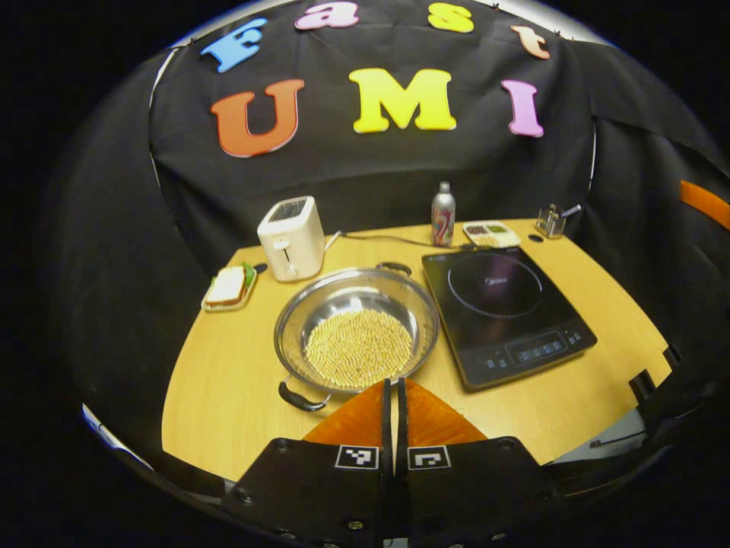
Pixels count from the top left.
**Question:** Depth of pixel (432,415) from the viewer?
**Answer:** It's about 92 millimetres away.

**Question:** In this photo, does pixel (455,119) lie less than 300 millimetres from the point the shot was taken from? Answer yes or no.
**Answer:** no

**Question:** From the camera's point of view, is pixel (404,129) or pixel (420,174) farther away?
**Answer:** Pixel (420,174).

